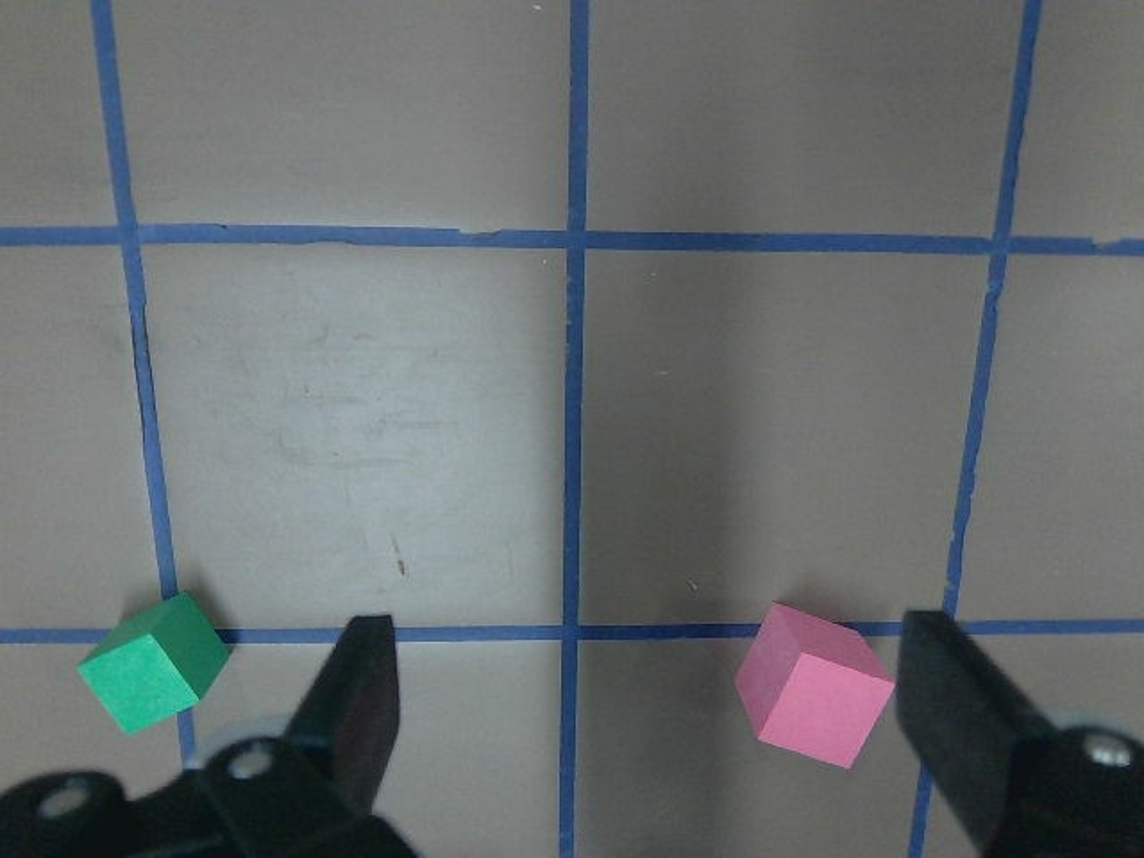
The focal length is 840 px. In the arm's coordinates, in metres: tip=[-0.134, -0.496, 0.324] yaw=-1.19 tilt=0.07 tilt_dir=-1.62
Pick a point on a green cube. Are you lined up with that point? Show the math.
Green cube: at (152, 669)
Spot straight below the gripper: (580, 361)
Offset right in the image ≈ -0.240 m
Offset up in the image ≈ -0.158 m
Image right, in the arm's axes = (cos(yaw), sin(yaw)) = (cos(-1.19), sin(-1.19)) = (0.372, -0.928)
Image up, in the arm's axes = (-sin(yaw), cos(yaw)) = (0.928, 0.372)
Move = offset right × image right + offset up × image up = -0.240 × (0.372, -0.928) + (-0.158) × (0.928, 0.372) = (-0.236, 0.164) m
New position = tip + move = (-0.134, -0.496) + (-0.236, 0.164) = (-0.370, -0.332) m
Distance to move = √((-0.236)² + 0.164²) = 0.287 m
Lined up (within 0.02 m)? 0.287 ≥ 0.02, so no
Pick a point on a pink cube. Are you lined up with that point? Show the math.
Pink cube: at (815, 689)
Spot straight below the gripper: (580, 361)
Offset right in the image ≈ 0.126 m
Offset up in the image ≈ -0.178 m
Image right, in the arm's axes = (cos(yaw), sin(yaw)) = (cos(-1.19), sin(-1.19)) = (0.372, -0.928)
Image up, in the arm's axes = (-sin(yaw), cos(yaw)) = (0.928, 0.372)
Move = offset right × image right + offset up × image up = 0.126 × (0.372, -0.928) + (-0.178) × (0.928, 0.372) = (-0.118, -0.183) m
New position = tip + move = (-0.134, -0.496) + (-0.118, -0.183) = (-0.252, -0.679) m
Distance to move = √((-0.118)² + (-0.183)²) = 0.218 m
Lined up (within 0.02 m)? 0.218 ≥ 0.02, so no
